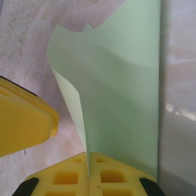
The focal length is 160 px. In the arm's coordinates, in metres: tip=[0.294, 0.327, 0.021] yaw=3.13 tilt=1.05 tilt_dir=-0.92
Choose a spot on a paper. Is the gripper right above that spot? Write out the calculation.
Paper: pixel (122, 81)
Where the gripper would land: (90, 160)
Offset right in the picture ≈ 0.020 m
Offset up in the picture ≈ 0.045 m
Picture right, in the arm's axes = (cos(yaw), sin(yaw)) = (cos(3.13), sin(3.13)) = (-1.000, 0.012)
Picture up, in the arm's axes = (-sin(yaw), cos(yaw)) = (-0.012, -1.000)
Move = offset right · picture right + offset up · picture up = 0.020 · (-1.000, 0.012) + 0.045 · (-0.012, -1.000) = (-0.021, -0.045) m
New position = tip + move = (0.294, 0.327) + (-0.021, -0.045) = (0.273, 0.282) m
Length of the move = √((-0.021)² + (-0.045)²) = 0.050 m
Lined up (within 0.02 m)? 0.050 ≥ 0.02, so no
